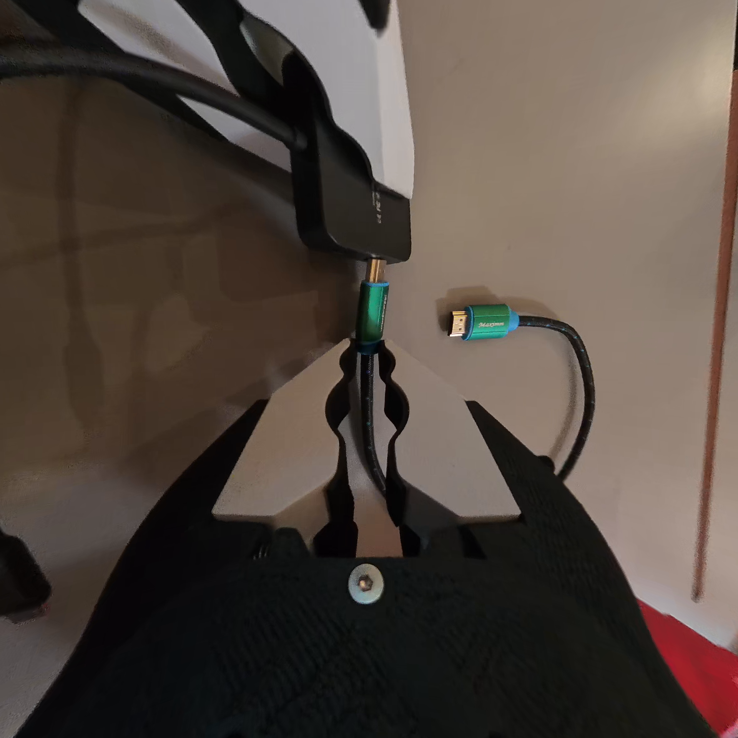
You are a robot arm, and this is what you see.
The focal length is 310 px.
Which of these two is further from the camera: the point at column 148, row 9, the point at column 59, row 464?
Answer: the point at column 59, row 464
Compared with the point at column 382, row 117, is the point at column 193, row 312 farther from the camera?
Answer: yes
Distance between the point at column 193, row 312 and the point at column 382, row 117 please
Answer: 10.0 centimeters
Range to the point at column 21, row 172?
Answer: 10.3 centimeters
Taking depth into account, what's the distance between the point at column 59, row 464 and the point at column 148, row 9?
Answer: 14.8 centimeters
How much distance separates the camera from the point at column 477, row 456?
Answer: 7.7 centimeters
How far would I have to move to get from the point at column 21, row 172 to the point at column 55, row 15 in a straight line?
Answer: 5.0 centimeters
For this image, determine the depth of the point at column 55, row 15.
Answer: 7.8 centimeters
